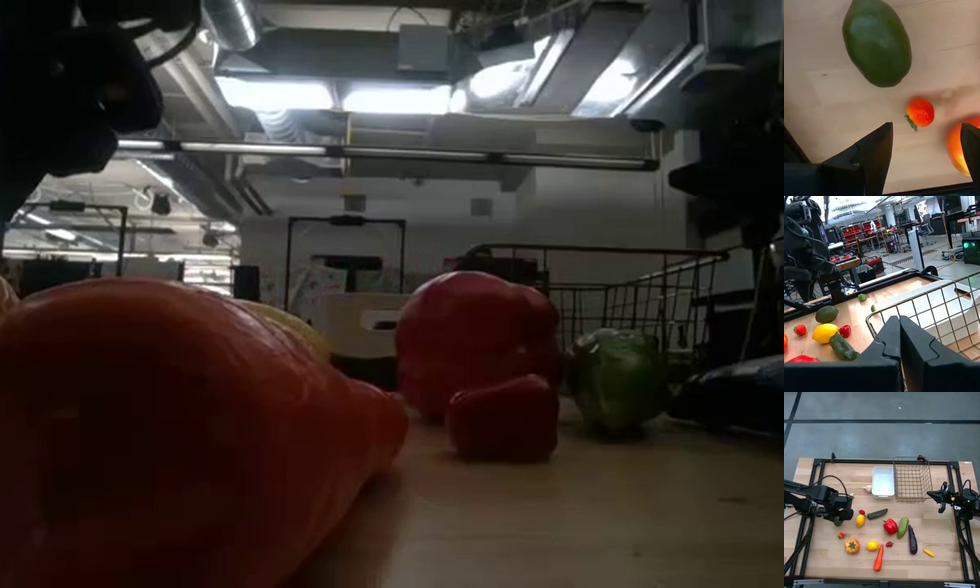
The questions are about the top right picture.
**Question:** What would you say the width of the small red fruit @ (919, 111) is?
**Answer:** 3.5 cm.

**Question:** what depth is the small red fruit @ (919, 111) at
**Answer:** 19.8 cm.

